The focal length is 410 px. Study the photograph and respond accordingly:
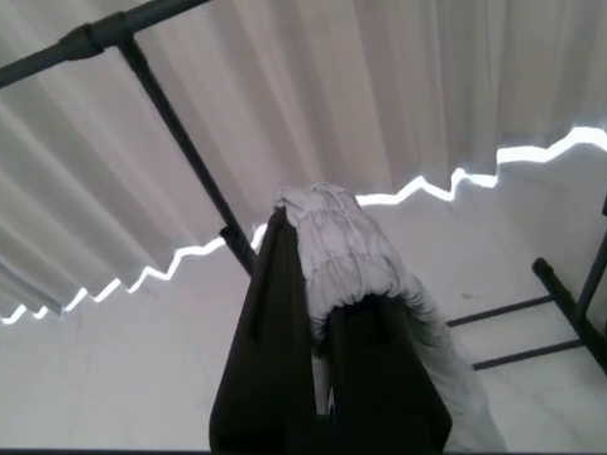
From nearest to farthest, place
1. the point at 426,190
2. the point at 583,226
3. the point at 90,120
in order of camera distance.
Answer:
the point at 90,120 → the point at 583,226 → the point at 426,190

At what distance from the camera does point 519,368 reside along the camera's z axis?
116.3 cm

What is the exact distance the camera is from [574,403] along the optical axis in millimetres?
1084

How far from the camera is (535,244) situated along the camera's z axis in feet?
4.53

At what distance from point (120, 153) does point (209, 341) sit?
72.8cm

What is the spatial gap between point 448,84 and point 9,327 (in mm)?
2079

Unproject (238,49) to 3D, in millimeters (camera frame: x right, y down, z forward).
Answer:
(-183, -498, 1132)

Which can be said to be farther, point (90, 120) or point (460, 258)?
point (460, 258)

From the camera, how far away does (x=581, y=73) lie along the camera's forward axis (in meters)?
1.39

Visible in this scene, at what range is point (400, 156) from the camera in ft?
4.94

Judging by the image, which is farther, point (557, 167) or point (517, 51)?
point (557, 167)

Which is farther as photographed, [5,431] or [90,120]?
[5,431]

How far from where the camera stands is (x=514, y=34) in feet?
4.07

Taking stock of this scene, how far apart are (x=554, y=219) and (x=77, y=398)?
1.80 meters

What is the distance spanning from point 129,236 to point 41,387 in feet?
2.31

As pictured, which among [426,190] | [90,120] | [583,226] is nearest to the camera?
[90,120]

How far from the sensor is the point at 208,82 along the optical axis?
3.883 feet

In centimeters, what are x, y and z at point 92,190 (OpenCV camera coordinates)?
(-73.3, -13.0, 136.6)

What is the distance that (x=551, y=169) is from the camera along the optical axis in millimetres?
1547

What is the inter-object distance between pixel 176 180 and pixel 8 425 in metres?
1.16

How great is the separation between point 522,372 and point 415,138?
795 mm

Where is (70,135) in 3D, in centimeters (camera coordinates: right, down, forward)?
(-72.8, -28.7, 121.5)

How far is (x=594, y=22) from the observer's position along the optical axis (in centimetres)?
127.7
